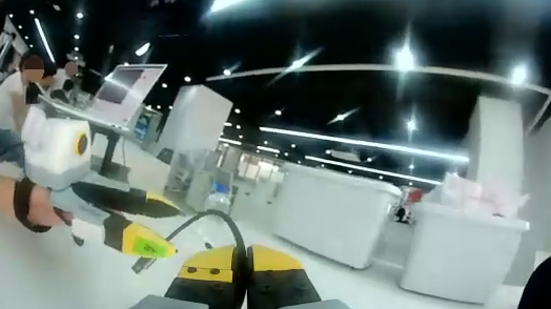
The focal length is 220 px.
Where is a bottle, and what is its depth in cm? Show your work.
Location: (218, 201)
Endpoints: (216, 209), (221, 184)
Size in the image = sqrt((221 - 216)**2 + (209 - 184)**2) = 25 px
Real size ~ 6.3 cm
Distance from the camera = focal length * real size / size in the image = 220 * 6.3 / 25 = 55.4 cm
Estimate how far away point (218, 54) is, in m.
3.968
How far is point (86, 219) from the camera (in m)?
0.151
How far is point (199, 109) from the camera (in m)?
5.005
